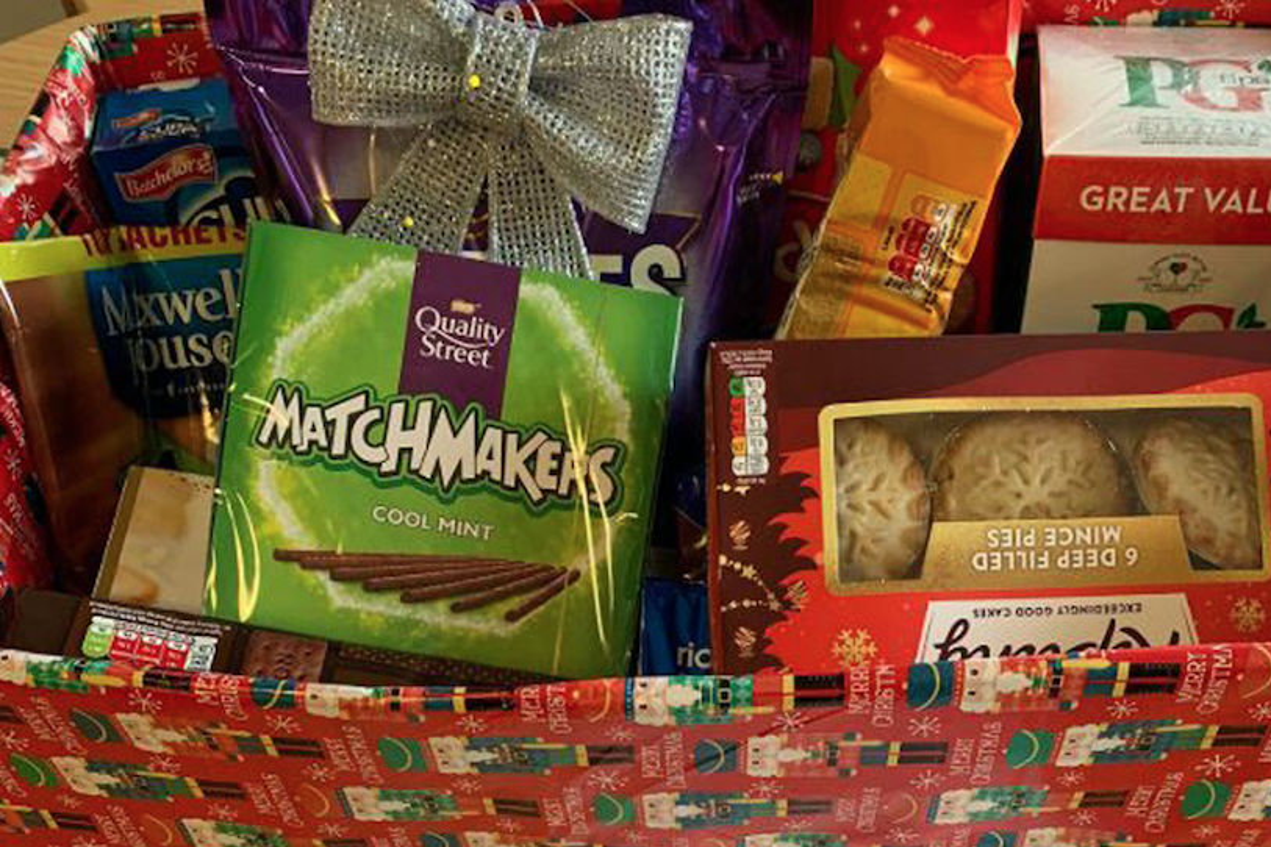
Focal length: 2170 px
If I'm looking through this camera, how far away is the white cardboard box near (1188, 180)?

~0.772 m

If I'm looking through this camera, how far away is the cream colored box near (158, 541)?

~0.779 m

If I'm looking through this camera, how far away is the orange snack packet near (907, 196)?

~0.760 m

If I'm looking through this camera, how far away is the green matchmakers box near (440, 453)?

~0.759 m

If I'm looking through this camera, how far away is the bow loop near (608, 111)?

~0.774 m

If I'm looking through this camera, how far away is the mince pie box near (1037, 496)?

~0.718 m

